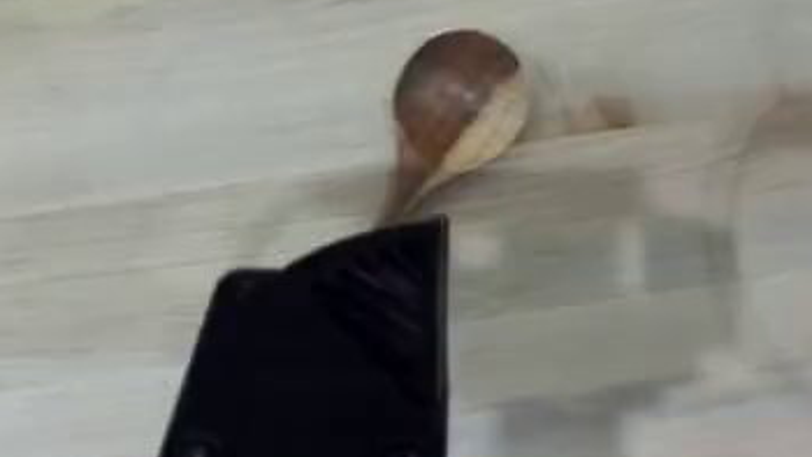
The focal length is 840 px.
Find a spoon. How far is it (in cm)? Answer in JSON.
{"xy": [462, 105], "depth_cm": 45.7}
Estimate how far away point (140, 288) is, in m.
0.462
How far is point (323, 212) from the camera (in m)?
0.465
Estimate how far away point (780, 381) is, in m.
0.455
